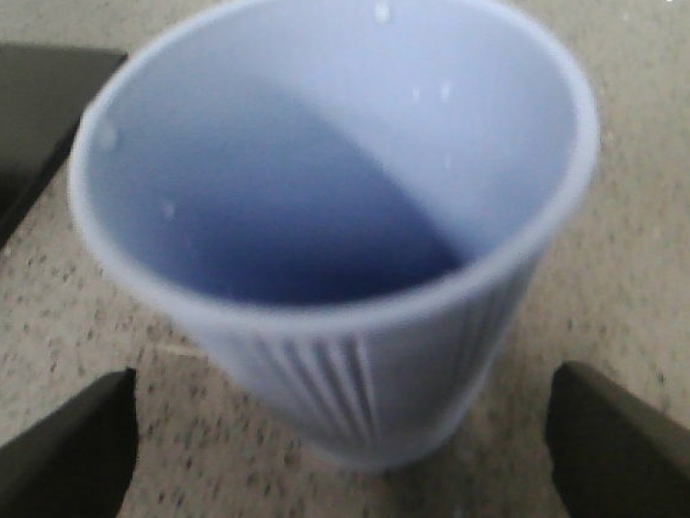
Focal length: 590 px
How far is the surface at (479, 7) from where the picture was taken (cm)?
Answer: approx. 10.9 centimetres
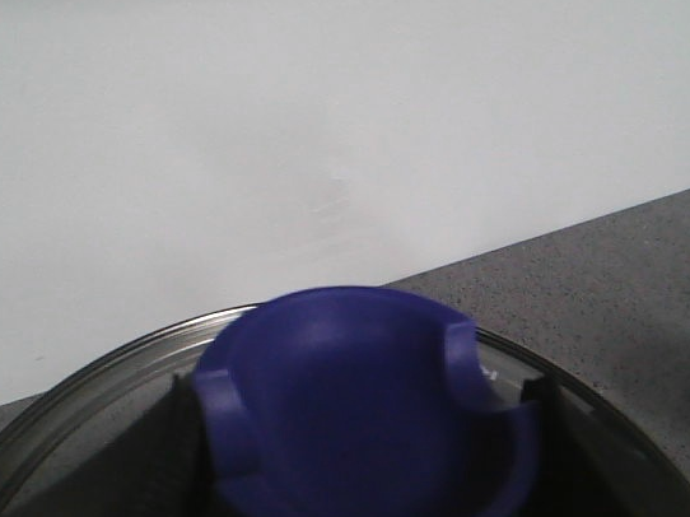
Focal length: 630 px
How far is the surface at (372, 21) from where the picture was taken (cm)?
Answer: approx. 35.8 centimetres
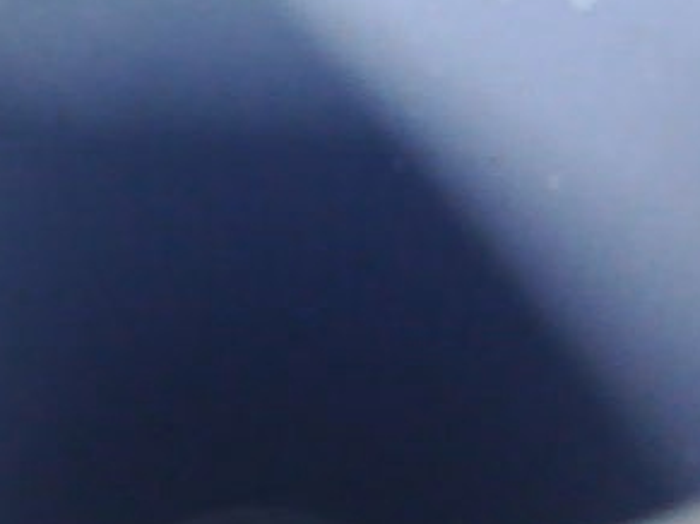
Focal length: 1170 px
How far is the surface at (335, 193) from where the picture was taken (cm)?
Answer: approx. 12.0 centimetres
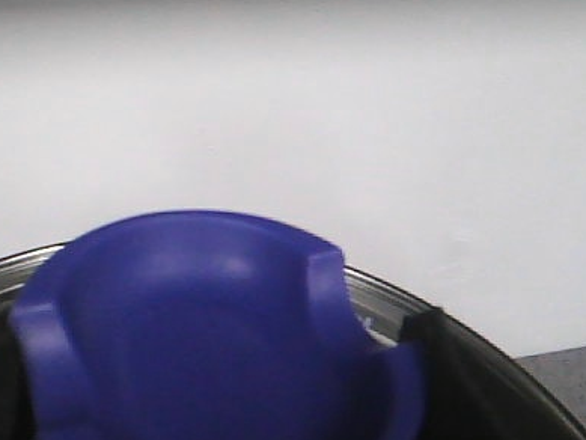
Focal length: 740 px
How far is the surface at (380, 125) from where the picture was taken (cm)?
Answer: approx. 40.6 centimetres
